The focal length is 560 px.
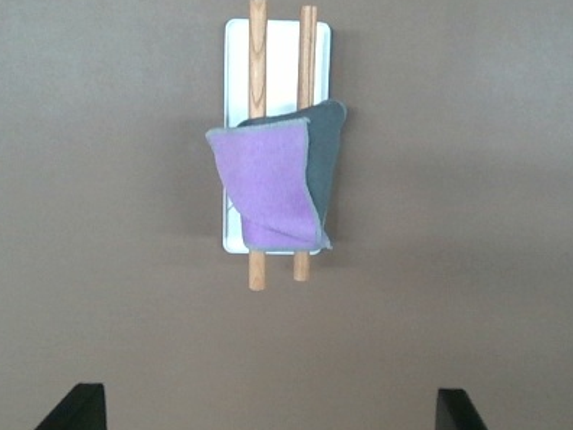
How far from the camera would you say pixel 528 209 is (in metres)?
0.608

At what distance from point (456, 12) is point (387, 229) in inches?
9.37

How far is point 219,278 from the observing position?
61.8cm

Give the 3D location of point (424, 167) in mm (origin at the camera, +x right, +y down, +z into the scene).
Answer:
(149, -51, 598)

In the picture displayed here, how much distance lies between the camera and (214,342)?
63.2 centimetres

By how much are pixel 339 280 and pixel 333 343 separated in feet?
0.245

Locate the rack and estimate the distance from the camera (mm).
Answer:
(278,49), 569 mm

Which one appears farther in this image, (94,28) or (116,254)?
(116,254)

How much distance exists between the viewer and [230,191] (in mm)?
471

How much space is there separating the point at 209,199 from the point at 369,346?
245mm

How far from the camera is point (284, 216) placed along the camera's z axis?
1.541 feet

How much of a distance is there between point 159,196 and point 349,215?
203 millimetres

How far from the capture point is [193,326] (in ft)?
2.060

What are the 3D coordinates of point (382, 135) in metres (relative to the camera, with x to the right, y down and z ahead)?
(0.102, -0.085, 0.591)

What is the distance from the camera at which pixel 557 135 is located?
0.592m

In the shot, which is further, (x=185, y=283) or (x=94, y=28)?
(x=185, y=283)

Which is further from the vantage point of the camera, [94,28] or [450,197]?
[450,197]

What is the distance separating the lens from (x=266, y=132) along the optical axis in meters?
0.451
